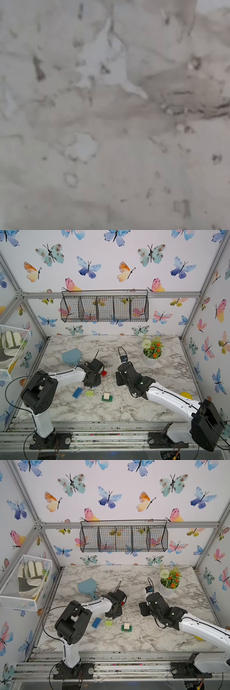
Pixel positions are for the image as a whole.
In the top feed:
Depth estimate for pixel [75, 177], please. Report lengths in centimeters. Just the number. 9.3
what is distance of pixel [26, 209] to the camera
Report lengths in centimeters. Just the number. 9.6
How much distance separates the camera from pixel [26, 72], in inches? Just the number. 3.7
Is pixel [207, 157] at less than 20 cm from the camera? yes
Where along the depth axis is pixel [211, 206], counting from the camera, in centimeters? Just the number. 8.6
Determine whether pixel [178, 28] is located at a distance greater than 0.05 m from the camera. yes
